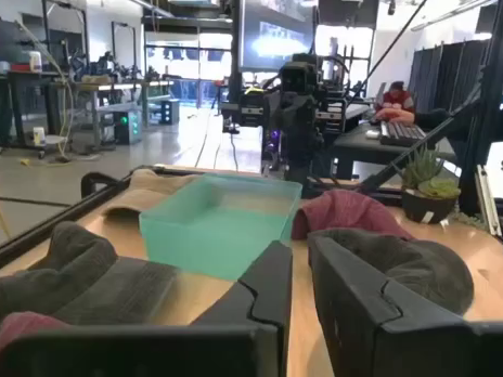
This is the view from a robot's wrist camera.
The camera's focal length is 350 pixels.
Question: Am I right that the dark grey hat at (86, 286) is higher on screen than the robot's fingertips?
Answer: no

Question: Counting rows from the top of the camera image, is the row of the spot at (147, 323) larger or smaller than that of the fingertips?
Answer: larger

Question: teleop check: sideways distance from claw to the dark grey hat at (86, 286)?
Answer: left 7.6 in

